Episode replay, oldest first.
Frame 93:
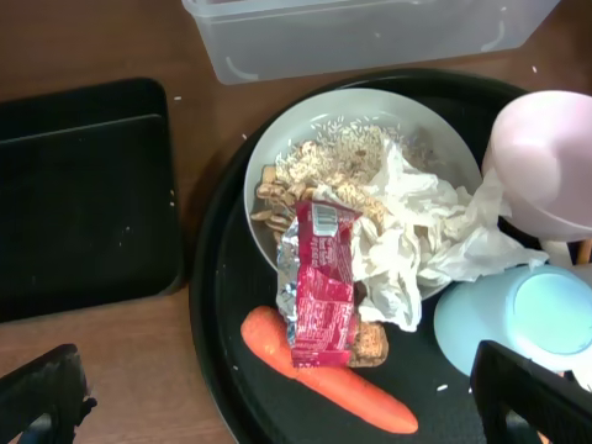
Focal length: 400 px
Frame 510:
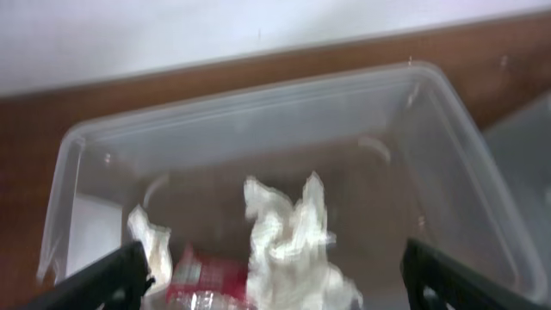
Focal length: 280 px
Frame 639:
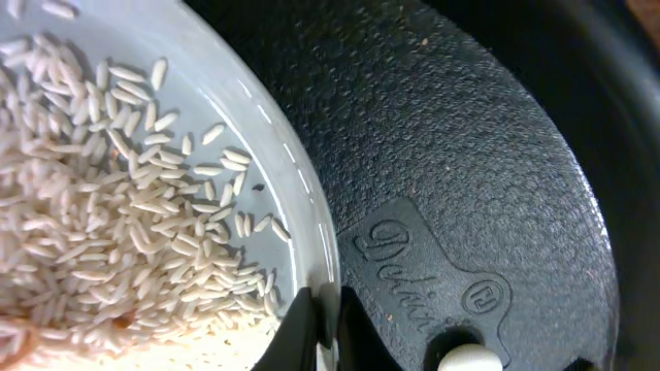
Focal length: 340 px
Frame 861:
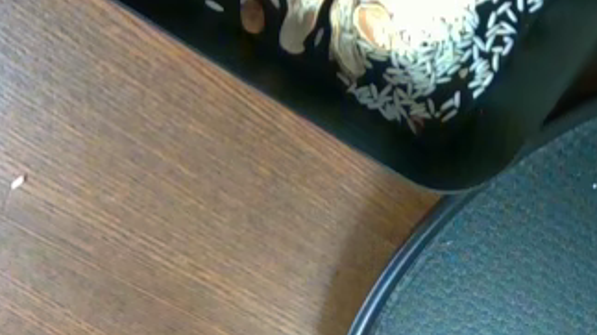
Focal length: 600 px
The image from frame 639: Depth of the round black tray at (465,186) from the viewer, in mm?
96 mm

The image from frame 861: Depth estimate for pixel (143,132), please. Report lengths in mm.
236 mm

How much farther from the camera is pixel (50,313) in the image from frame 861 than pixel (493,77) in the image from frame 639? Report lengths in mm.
172 mm

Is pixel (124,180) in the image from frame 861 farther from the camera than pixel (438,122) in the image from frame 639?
yep

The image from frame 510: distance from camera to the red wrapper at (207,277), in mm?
231 mm

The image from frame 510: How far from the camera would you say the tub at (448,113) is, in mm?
221 mm

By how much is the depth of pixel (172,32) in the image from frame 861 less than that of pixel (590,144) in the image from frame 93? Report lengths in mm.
130 mm

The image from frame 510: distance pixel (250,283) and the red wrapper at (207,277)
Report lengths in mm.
38 mm

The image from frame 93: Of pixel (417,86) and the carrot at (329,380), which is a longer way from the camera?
pixel (417,86)

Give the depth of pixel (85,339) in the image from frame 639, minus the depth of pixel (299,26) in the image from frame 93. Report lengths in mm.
-206 mm

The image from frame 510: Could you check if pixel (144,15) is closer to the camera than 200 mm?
nope

